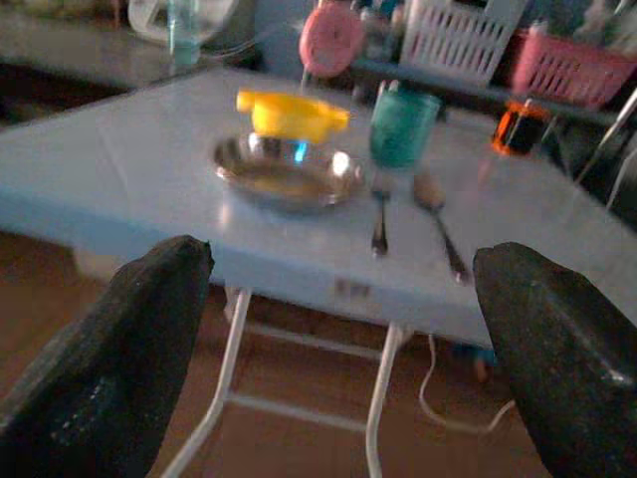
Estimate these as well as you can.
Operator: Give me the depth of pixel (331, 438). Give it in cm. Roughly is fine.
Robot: 93cm
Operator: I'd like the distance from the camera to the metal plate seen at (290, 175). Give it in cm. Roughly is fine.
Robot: 43cm
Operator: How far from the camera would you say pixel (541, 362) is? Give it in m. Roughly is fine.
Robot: 0.07m
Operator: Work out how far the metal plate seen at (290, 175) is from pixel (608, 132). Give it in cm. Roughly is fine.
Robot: 88cm
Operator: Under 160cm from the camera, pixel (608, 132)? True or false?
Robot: True
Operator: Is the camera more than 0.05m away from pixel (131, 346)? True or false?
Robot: True
